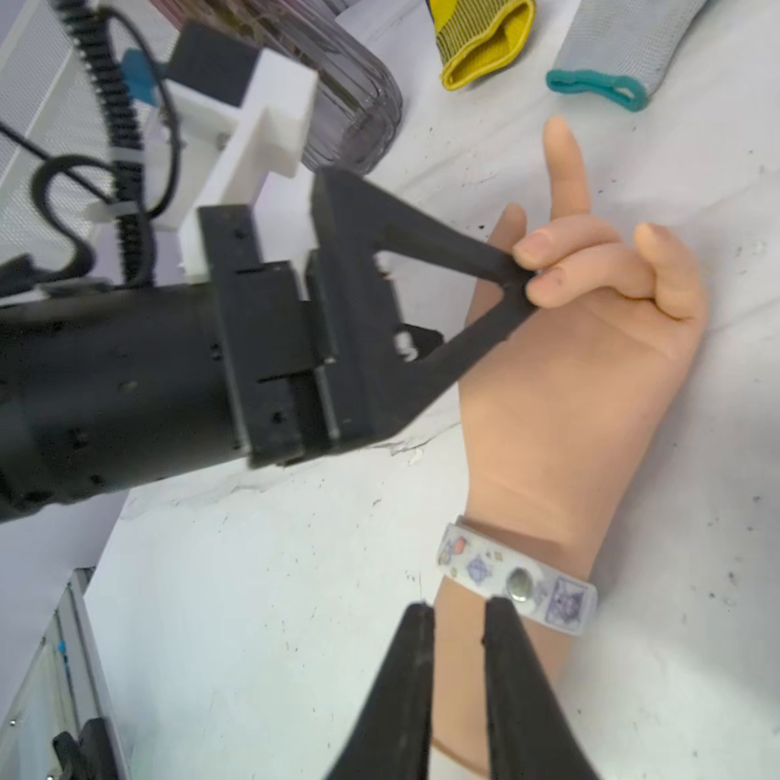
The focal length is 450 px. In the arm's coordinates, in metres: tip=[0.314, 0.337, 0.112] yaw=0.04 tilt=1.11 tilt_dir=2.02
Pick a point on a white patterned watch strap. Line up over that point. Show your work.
White patterned watch strap: at (554, 598)
Spot straight below the gripper: (623, 629)
Offset right in the picture: about -0.007 m
Offset up in the picture: about 0.007 m
Picture right, in the arm's axes = (cos(yaw), sin(yaw)) = (cos(0.04), sin(0.04)) = (0.999, 0.040)
Picture up, in the arm's axes = (-sin(yaw), cos(yaw)) = (-0.040, 0.999)
Move = offset right * picture right + offset up * picture up = -0.007 * (0.999, 0.040) + 0.007 * (-0.040, 0.999) = (-0.007, 0.007) m
Goal = tip + move = (0.314, 0.337) + (-0.007, 0.007) = (0.307, 0.344) m
Length of the move = sqrt((-0.007)^2 + 0.007^2) = 0.010 m
Lined up already (within 0.02 m)? 0.010 < 0.02, so yes
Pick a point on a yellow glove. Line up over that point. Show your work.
Yellow glove: at (482, 5)
Spot straight below the gripper: (623, 629)
Offset right in the picture: about -0.019 m
Offset up in the picture: about 0.339 m
Picture right, in the arm's axes = (cos(yaw), sin(yaw)) = (cos(0.04), sin(0.04)) = (0.999, 0.040)
Picture up, in the arm's axes = (-sin(yaw), cos(yaw)) = (-0.040, 0.999)
Move = offset right * picture right + offset up * picture up = -0.019 * (0.999, 0.040) + 0.339 * (-0.040, 0.999) = (-0.033, 0.338) m
Goal = tip + move = (0.314, 0.337) + (-0.033, 0.338) = (0.281, 0.675) m
Length of the move = sqrt((-0.033)^2 + 0.338^2) = 0.340 m
Lined up already (within 0.02 m)? 0.340 >= 0.02, so no
